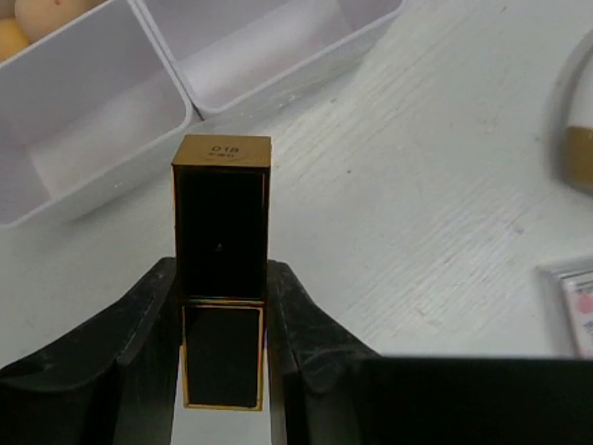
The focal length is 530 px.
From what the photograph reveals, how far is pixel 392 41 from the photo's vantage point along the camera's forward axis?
27.8cm

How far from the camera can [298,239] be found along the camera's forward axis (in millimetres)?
277

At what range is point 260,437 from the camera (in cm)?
27.4

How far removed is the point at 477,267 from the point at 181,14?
0.626 feet

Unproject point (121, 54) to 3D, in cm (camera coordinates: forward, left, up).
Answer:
(22.1, 7.5, 7.3)

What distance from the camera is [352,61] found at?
10.13 inches

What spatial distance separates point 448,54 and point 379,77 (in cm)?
3.7

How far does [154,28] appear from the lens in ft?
0.601

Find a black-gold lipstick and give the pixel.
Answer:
(221, 229)

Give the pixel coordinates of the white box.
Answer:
(162, 68)

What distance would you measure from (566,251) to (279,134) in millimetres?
159

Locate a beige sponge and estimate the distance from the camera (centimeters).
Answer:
[54,6], 20.6 centimeters

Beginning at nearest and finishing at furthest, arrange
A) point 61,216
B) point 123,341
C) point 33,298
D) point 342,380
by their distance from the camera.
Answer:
point 342,380 < point 123,341 < point 61,216 < point 33,298

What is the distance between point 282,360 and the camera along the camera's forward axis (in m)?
0.082

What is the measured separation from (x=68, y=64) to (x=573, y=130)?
9.23 inches

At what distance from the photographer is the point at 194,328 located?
138mm

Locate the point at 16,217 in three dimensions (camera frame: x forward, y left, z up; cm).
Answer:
(21.5, 11.9, 0.2)

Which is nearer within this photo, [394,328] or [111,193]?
[111,193]

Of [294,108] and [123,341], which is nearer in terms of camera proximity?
[123,341]

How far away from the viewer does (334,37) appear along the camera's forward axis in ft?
0.897
